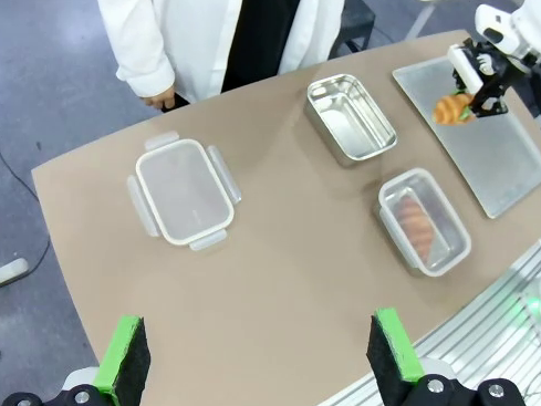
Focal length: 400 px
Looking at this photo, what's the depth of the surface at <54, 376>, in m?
~1.248 meters
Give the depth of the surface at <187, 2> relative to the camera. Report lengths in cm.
~61.9 centimeters
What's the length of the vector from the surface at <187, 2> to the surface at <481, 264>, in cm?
~75.6 centimeters
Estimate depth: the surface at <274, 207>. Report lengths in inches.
~28.1 inches
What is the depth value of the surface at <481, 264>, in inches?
~29.4 inches
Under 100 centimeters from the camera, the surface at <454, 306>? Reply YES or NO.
YES
